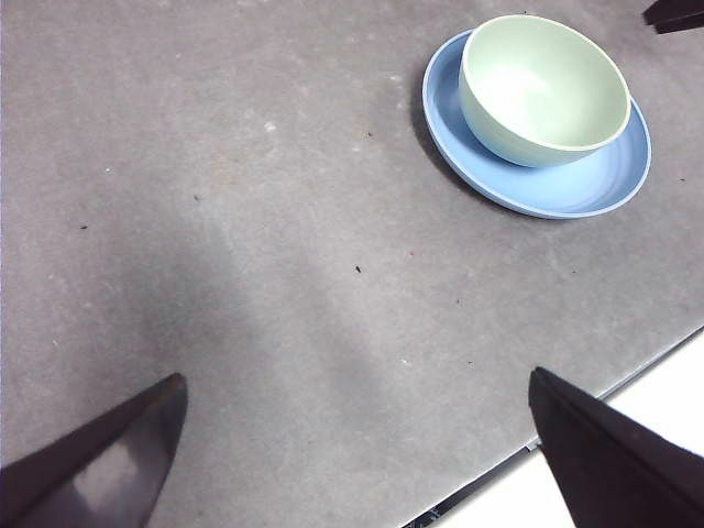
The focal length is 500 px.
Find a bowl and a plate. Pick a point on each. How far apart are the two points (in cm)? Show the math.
Bowl: at (546, 98), depth ≈ 45.8 cm
Plate: at (595, 184), depth ≈ 42.1 cm
Difference across the image ≈ 8.9 cm
Depth difference = 45.8 − 42.1 = 3.7 cm
Straight-line distance = √(difference across the image² + depth difference²) = √(8.9² + 3.7²) = 9.6 cm
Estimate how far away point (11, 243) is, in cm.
31.4
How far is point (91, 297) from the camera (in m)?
0.31
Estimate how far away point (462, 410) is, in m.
0.32
